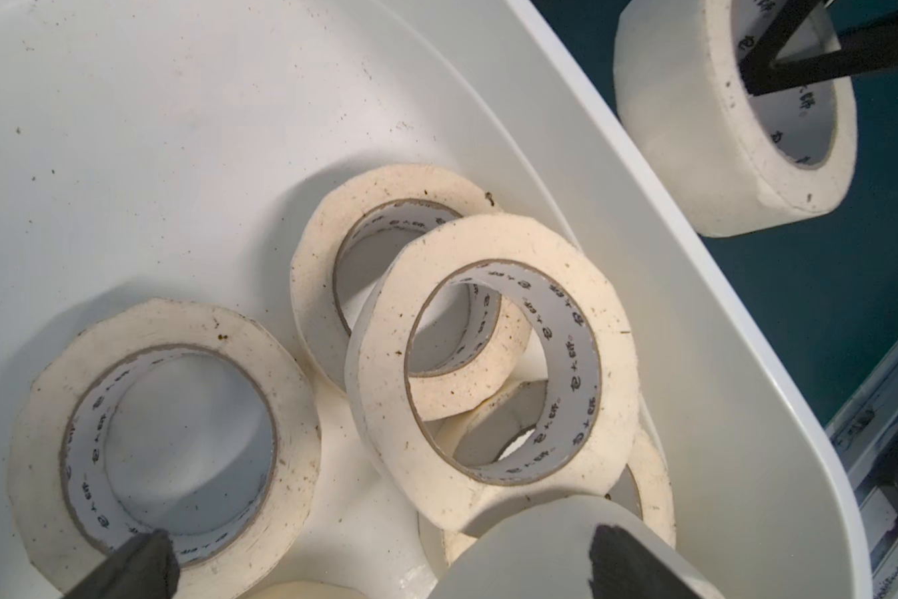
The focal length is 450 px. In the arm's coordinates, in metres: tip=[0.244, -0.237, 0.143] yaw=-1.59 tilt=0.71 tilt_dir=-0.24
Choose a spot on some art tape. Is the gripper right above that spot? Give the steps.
Art tape: at (582, 382)
Going straight down, the gripper lands at: (338, 437)
Gap right in the picture ~ 0.095 m
Gap up in the picture ~ 0.025 m
Picture right, in the arm's axes = (cos(yaw), sin(yaw)) = (cos(-1.59), sin(-1.59)) = (-0.019, -1.000)
Picture up, in the arm's axes = (-sin(yaw), cos(yaw)) = (1.000, -0.019)
Move = gap right * picture right + gap up * picture up = 0.095 * (-0.019, -1.000) + 0.025 * (1.000, -0.019) = (0.023, -0.095) m
Target = tip + move = (0.244, -0.237) + (0.023, -0.095) = (0.267, -0.332) m
Length of the move = sqrt(0.023**2 + (-0.095)**2) = 0.098 m
Lined up (within 0.02 m)? 0.098 >= 0.02, so no
